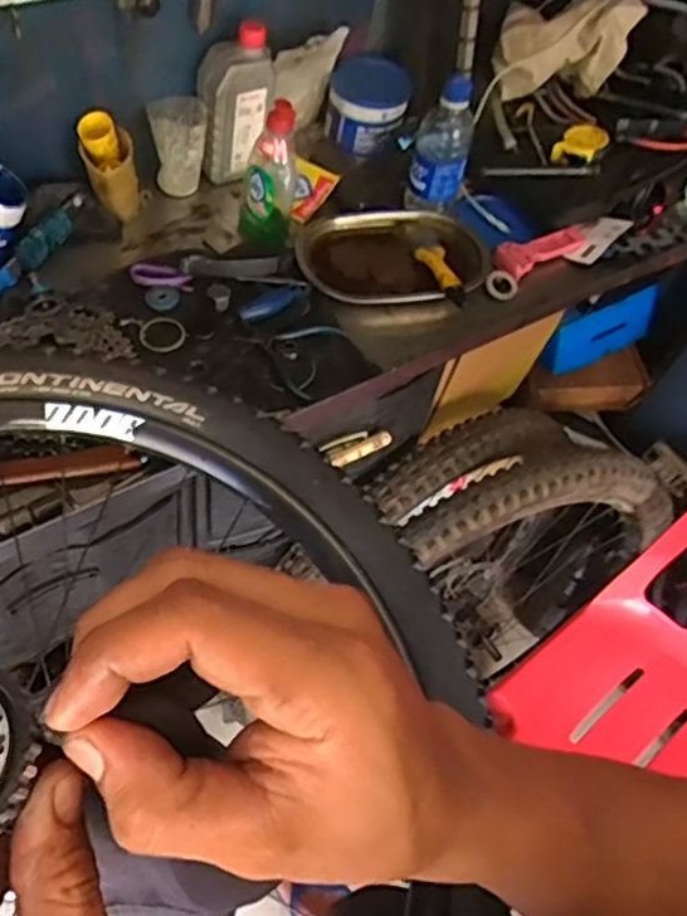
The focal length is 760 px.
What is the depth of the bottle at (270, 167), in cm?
88.0
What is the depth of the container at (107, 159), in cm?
88.5
